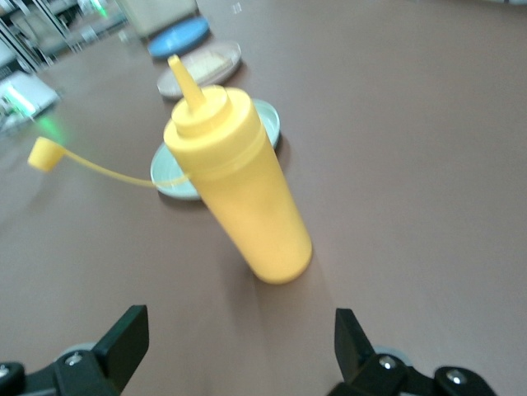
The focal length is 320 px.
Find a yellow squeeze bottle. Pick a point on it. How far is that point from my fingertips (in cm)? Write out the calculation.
Where the fingertips would meet: pixel (244, 315), depth ≈ 16.4 cm
Yellow squeeze bottle: pixel (216, 139), depth ≈ 18.2 cm
Forward = object depth - fingertip depth = 18.2 - 16.4 = 1.8 cm
Right of the fingertips ≈ -1.7 cm
Down from the fingertips ≈ -9.4 cm
Distance = √(forward² + right² + down²) = √(1.8² + (-1.7)² + (-9.4)²) = 9.7 cm
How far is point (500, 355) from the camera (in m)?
0.203
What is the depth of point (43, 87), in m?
0.995
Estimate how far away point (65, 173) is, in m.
0.620
